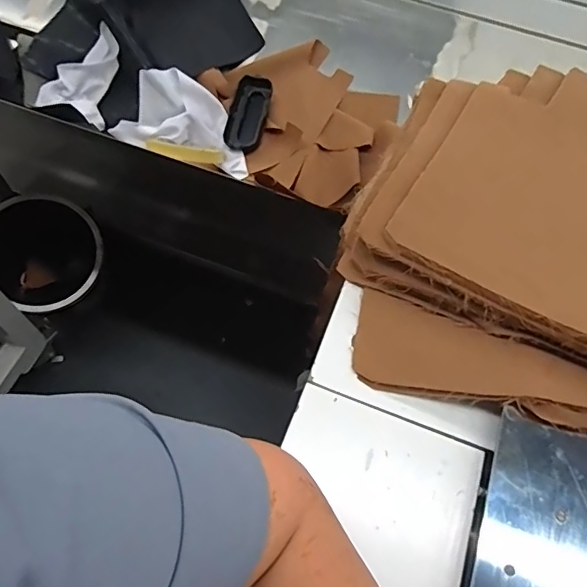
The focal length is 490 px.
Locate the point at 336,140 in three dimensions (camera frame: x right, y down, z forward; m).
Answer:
(0.061, -0.217, 0.694)

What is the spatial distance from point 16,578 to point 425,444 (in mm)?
309

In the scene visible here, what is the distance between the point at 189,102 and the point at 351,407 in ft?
1.699

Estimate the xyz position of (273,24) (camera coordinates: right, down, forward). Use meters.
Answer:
(-0.030, -0.407, 0.737)

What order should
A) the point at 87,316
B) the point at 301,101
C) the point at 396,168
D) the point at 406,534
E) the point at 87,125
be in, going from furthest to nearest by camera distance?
the point at 87,316 → the point at 301,101 → the point at 87,125 → the point at 396,168 → the point at 406,534

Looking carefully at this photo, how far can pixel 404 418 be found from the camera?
392mm

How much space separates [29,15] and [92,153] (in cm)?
63.9

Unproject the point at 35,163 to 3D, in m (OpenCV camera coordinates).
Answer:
(-0.728, -0.366, 1.374)

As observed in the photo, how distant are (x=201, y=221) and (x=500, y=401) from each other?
1.017 meters

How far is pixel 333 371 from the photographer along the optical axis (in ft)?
1.328

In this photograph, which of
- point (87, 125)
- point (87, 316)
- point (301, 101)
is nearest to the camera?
point (87, 125)

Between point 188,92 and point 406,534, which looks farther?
point 188,92

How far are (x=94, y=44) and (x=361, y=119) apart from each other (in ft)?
1.361

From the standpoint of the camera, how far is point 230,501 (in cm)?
25.3

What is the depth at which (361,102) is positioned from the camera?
2.365 feet

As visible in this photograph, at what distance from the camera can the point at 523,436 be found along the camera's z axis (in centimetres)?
36.6

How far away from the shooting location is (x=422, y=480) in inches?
14.52

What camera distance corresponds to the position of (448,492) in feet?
1.198

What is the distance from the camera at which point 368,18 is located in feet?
2.370

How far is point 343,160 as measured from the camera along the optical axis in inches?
27.19

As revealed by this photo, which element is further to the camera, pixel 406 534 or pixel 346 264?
pixel 346 264

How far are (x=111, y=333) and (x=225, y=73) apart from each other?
0.762 m

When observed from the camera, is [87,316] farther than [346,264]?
Yes
